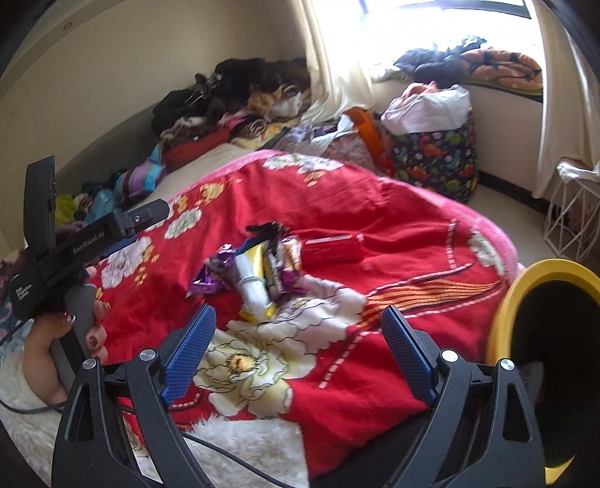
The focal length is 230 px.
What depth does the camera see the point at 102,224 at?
11.1 cm
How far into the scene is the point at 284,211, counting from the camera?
38.9 cm
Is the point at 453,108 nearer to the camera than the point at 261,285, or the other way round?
the point at 261,285
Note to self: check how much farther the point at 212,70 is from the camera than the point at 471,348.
156.4 cm
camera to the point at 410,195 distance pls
31.3 cm
